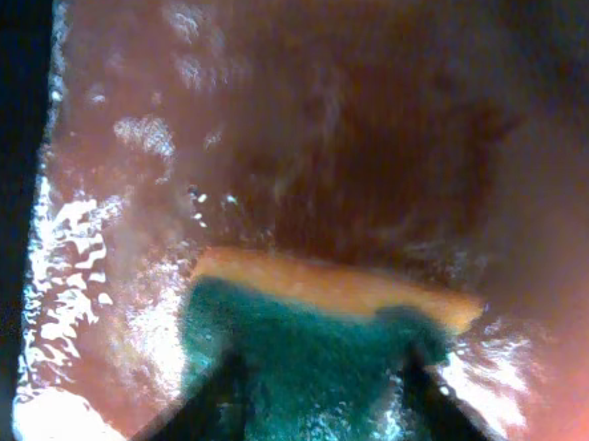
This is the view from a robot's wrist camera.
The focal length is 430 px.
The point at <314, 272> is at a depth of 9.2 centimetres.
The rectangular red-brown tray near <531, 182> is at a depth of 8.1 centimetres.
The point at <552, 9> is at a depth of 7.2 centimetres.
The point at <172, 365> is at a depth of 10.6 centimetres.
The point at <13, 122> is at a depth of 8.9 centimetres.
